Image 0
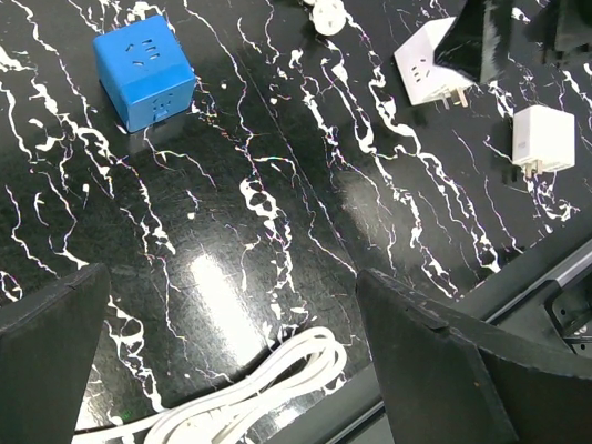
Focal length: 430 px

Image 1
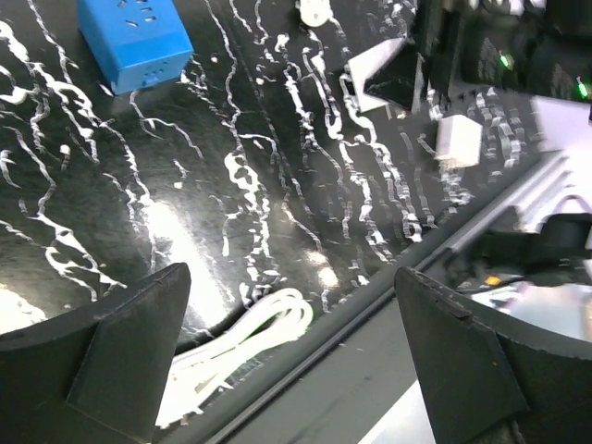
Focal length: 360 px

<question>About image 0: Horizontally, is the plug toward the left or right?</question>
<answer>right</answer>
